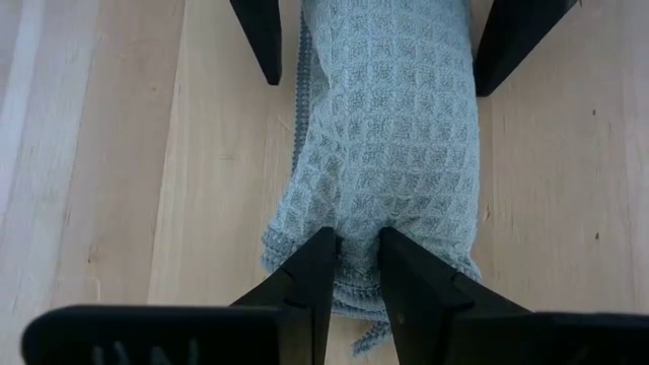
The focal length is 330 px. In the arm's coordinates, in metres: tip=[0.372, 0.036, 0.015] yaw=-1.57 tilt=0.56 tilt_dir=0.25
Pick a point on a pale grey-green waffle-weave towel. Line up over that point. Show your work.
Pale grey-green waffle-weave towel: pixel (386, 158)
Going straight down, the gripper lands at: (357, 242)
Offset right in the picture ~ 0.010 m
Offset up in the picture ~ 0.024 m
Picture right, in the arm's axes = (cos(yaw), sin(yaw)) = (cos(-1.57), sin(-1.57)) = (0.001, -1.000)
Picture up, in the arm's axes = (-sin(yaw), cos(yaw)) = (1.000, 0.001)
Move = offset right * picture right + offset up * picture up = 0.010 * (0.001, -1.000) + 0.024 * (1.000, 0.001) = (0.024, -0.010) m
Goal = tip + move = (0.372, 0.036) + (0.024, -0.010) = (0.396, 0.026) m
Distance to move = sqrt(0.024**2 + (-0.010)**2) = 0.026 m
Lined up to begin with (within 0.02 m)? 0.026 >= 0.02, so no
